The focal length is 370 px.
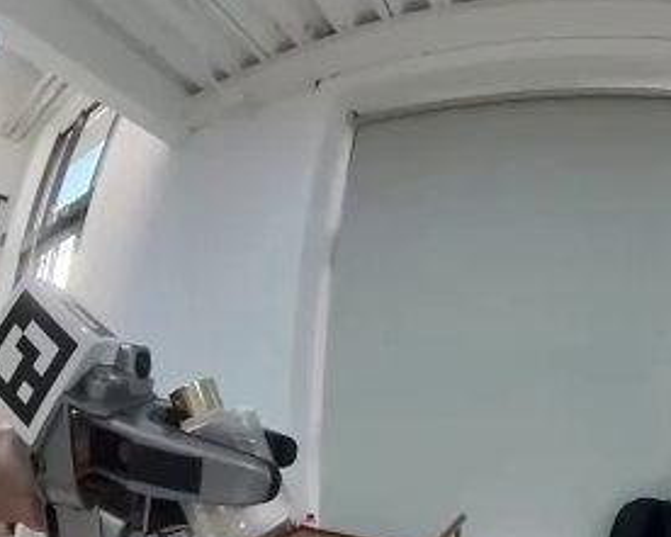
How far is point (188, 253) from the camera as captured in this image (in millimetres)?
2121

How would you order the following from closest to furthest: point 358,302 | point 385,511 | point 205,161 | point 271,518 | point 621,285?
point 271,518
point 621,285
point 385,511
point 358,302
point 205,161

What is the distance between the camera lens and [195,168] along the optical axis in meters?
2.383

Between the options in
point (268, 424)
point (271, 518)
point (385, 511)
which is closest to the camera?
point (271, 518)

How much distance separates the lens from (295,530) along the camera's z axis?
1.243 meters

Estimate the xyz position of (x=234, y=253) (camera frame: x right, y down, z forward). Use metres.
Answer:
(-0.479, -0.075, 1.912)

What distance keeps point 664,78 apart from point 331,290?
1.820m

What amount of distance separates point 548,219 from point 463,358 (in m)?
0.670

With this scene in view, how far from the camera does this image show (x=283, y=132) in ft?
6.747

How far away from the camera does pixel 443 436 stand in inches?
50.04

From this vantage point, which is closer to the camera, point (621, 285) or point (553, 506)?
point (553, 506)

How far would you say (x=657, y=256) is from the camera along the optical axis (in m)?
1.058

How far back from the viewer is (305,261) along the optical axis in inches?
66.72

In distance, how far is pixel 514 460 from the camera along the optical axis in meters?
1.099

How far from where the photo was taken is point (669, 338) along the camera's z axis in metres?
0.937

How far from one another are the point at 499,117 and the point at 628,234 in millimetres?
828

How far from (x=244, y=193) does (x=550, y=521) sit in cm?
204.6

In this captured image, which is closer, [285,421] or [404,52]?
[285,421]

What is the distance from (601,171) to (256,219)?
5.136 feet

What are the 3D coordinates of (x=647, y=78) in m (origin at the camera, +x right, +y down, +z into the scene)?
(1.264, -0.980, 1.255)

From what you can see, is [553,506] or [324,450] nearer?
[553,506]

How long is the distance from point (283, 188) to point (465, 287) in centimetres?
98.9

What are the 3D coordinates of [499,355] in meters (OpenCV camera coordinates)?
(0.596, 0.315, 1.260)
